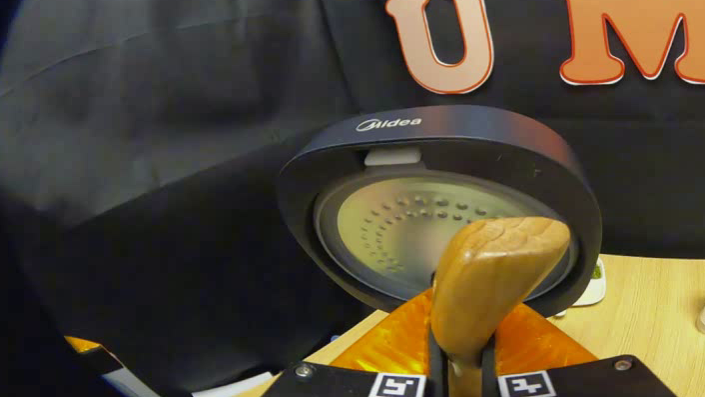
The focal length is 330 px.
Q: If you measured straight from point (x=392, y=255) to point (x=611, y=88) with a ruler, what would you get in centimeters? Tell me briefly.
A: 49.0 centimetres or so.
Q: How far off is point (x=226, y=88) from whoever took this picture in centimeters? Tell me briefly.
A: Depth: 82.8 centimetres.
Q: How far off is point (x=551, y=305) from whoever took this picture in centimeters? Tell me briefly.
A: Roughly 20.0 centimetres.
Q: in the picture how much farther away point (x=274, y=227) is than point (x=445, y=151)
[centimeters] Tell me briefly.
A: 93.7 centimetres farther.
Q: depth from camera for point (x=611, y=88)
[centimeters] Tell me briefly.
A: Looks like 37.9 centimetres.
